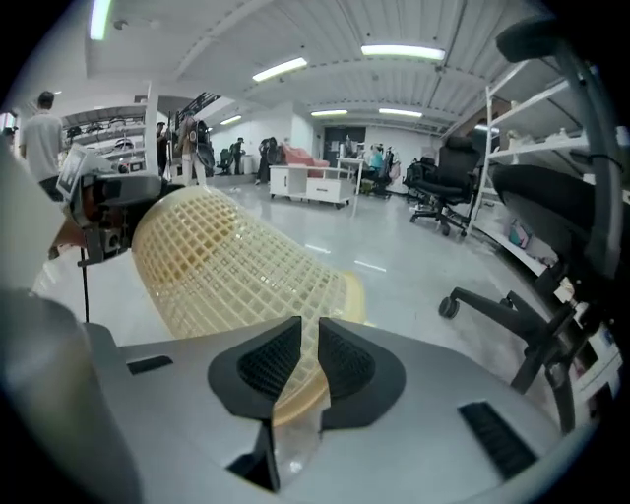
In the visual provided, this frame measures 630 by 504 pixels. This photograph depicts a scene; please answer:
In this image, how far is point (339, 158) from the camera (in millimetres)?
2921

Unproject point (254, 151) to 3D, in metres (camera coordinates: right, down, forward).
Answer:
(-2.114, -3.464, 4.687)

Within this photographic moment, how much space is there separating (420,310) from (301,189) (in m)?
1.931

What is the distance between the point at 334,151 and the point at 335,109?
5.180ft

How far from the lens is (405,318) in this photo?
38.0 cm

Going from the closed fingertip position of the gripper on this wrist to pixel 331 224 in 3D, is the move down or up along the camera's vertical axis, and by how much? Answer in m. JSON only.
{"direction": "up", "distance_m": 0.212}

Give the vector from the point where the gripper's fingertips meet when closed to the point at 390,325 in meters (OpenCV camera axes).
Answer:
(0.228, 0.173, 0.255)

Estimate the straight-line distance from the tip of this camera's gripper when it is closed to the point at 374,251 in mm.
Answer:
748

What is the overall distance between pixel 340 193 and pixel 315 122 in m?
5.152

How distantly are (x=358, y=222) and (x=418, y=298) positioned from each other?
2.843ft

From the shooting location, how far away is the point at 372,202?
2.435m

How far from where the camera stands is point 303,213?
1.379 m

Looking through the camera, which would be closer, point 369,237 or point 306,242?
point 306,242

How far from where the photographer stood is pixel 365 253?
0.743 m

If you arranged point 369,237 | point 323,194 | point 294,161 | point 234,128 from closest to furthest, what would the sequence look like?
point 369,237
point 323,194
point 294,161
point 234,128

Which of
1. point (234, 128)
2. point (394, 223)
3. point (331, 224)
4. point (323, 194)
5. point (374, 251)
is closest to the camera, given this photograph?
point (374, 251)

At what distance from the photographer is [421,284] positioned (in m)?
0.523

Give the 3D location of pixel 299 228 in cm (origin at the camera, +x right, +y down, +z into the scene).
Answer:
(-8.5, -11.4, 99.1)

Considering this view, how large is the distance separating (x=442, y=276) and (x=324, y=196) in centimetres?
131.8

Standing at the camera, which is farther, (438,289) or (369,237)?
(369,237)

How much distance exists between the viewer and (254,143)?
14.959ft

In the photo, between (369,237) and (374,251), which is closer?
(374,251)

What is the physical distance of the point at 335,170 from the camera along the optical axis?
1.445 m

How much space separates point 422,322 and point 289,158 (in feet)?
8.108

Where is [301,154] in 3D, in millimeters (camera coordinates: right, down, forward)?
(-193, -1681, 2462)

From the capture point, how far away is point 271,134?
425.7cm

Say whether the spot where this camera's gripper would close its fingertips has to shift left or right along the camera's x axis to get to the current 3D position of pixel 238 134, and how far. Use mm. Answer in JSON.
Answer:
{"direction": "left", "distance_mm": 2833}
